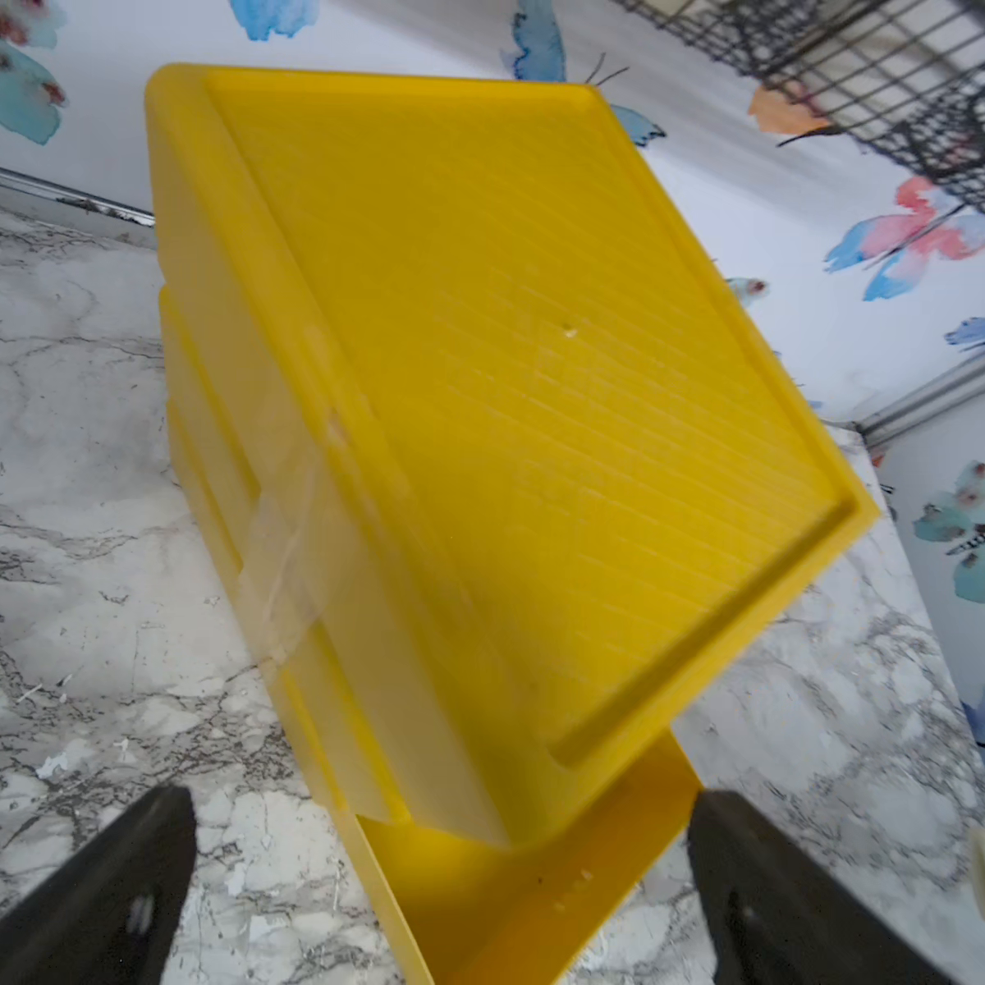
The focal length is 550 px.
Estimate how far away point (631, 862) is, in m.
0.292
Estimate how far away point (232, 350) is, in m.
0.155
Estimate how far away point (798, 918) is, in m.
0.064
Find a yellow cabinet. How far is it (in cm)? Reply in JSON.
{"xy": [498, 385], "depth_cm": 15.0}
